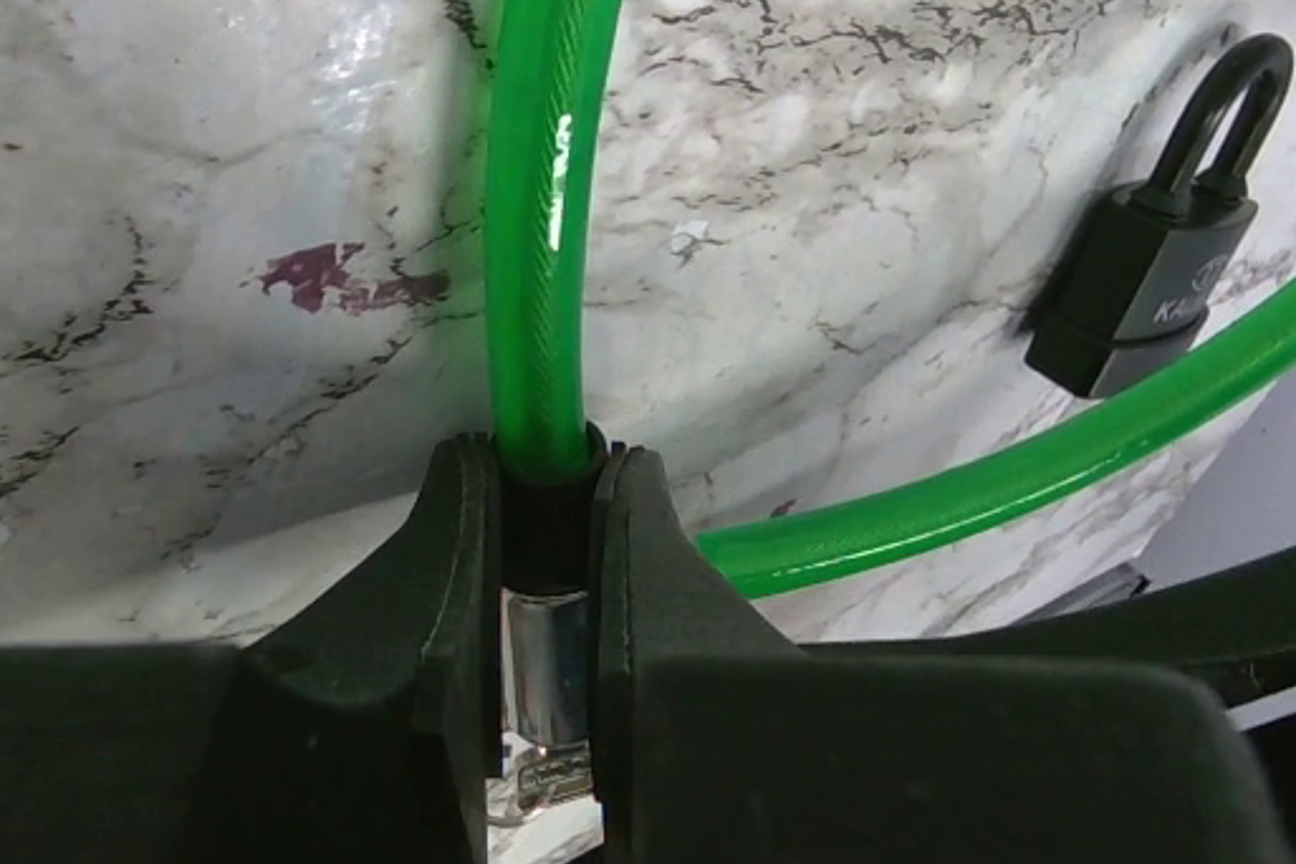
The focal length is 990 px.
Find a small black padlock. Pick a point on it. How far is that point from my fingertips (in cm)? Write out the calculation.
Where the fingertips would meet: pixel (562, 468), depth ≈ 14.9 cm
Small black padlock: pixel (1122, 306), depth ≈ 23.5 cm
Ahead = object depth − fingertip depth = 23.5 − 14.9 = 8.6 cm
Right of the fingertips ≈ 13.0 cm
Down from the fingertips ≈ -2.8 cm
Distance = √(ahead² + right² + down²) = √(8.6² + 13.0² + (-2.8)²) = 15.8 cm
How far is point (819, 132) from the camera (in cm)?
15.8
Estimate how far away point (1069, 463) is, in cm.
17.9
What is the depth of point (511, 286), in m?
0.120
